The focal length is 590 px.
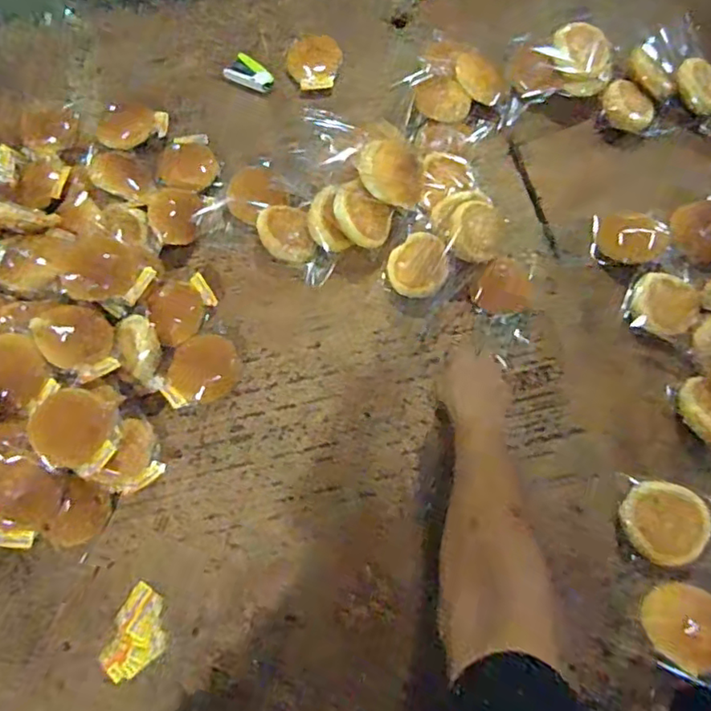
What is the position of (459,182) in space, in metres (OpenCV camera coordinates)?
(0.154, -0.263, 0.848)

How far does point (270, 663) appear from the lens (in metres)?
0.747

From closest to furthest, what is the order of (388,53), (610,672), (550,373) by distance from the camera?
(610,672), (550,373), (388,53)

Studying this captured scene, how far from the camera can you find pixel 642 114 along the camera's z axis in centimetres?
91.5

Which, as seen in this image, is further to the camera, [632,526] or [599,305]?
[599,305]

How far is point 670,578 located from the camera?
744 millimetres

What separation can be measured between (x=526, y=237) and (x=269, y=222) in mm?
383

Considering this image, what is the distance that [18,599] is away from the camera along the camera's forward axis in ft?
2.496

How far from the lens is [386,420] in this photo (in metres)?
0.808

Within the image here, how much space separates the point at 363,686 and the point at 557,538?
0.291 metres

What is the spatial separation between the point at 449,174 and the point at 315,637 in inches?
25.17

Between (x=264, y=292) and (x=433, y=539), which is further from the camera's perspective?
(x=264, y=292)

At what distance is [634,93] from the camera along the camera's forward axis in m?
0.899

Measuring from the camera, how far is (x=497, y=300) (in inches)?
33.60

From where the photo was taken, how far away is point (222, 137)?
0.933 metres

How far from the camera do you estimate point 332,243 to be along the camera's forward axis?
83.2cm

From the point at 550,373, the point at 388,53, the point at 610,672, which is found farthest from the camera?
the point at 388,53

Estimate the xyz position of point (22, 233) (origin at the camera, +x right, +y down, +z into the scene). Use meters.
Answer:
(-0.470, -0.179, 0.806)

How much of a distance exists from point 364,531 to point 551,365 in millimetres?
334

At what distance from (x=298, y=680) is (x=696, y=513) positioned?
0.510 meters

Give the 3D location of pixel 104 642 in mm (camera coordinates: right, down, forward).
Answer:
(-303, 335, 756)

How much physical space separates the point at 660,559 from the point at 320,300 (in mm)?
533
